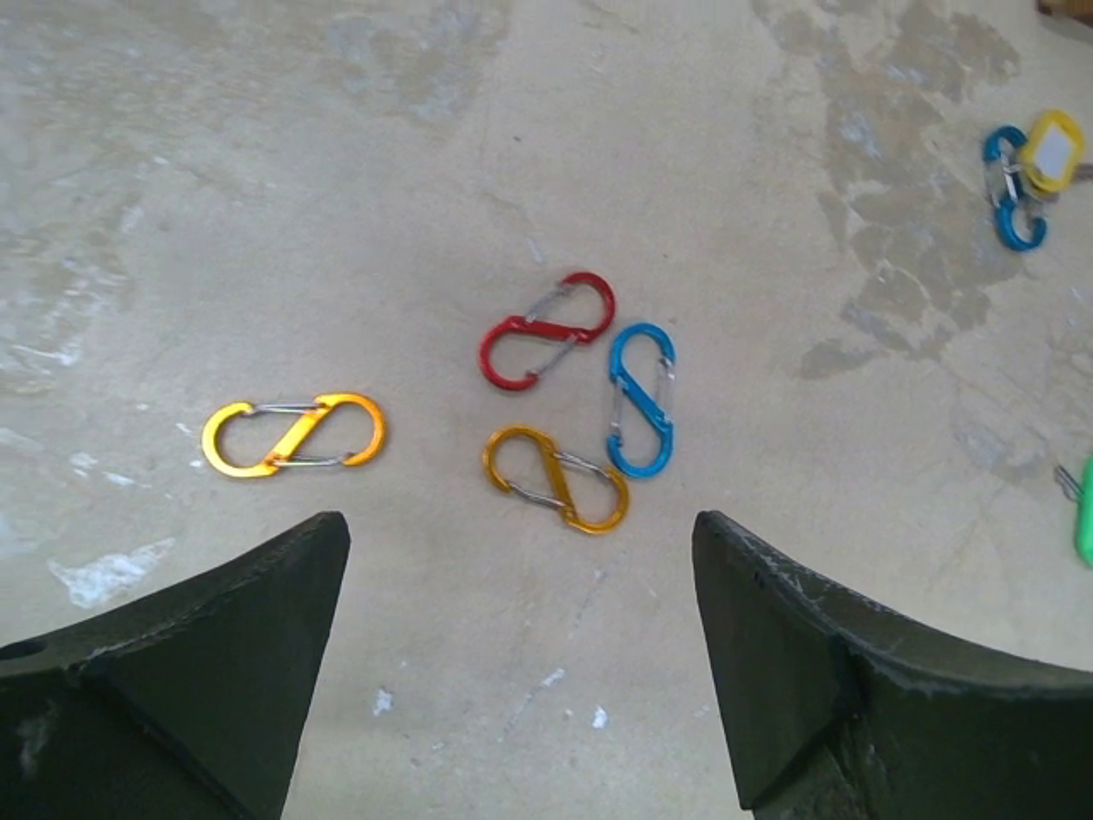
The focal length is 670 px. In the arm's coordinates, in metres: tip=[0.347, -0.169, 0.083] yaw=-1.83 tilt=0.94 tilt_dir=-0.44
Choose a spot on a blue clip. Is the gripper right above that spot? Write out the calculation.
Blue clip: pixel (624, 383)
Going straight down, the gripper lands at: (477, 510)
Error right in the picture ≈ 0.048 m
Error up in the picture ≈ 0.042 m
Picture right, in the arm's axes = (cos(yaw), sin(yaw)) = (cos(-1.83), sin(-1.83)) = (-0.256, -0.967)
Picture up, in the arm's axes = (-sin(yaw), cos(yaw)) = (0.967, -0.256)
Move = error right × picture right + error up × picture up = 0.048 × (-0.256, -0.967) + 0.042 × (0.967, -0.256) = (0.028, -0.057) m
Goal = tip + move = (0.347, -0.169) + (0.028, -0.057) = (0.375, -0.226) m
Distance to move = √(0.028² + (-0.057)²) = 0.064 m
Lined up (within 0.02 m)? 0.064 ≥ 0.02, so no
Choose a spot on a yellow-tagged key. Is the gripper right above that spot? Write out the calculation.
Yellow-tagged key: pixel (1052, 152)
Going straight down, the gripper lands at: (477, 510)
Error right in the picture ≈ 0.230 m
Error up in the picture ≈ 0.141 m
Picture right, in the arm's axes = (cos(yaw), sin(yaw)) = (cos(-1.83), sin(-1.83)) = (-0.256, -0.967)
Picture up, in the arm's axes = (-sin(yaw), cos(yaw)) = (0.967, -0.256)
Move = error right × picture right + error up × picture up = 0.230 × (-0.256, -0.967) + 0.141 × (0.967, -0.256) = (0.077, -0.259) m
Goal = tip + move = (0.347, -0.169) + (0.077, -0.259) = (0.424, -0.428) m
Distance to move = √(0.077² + (-0.259)²) = 0.270 m
Lined up (within 0.02 m)? 0.270 ≥ 0.02, so no
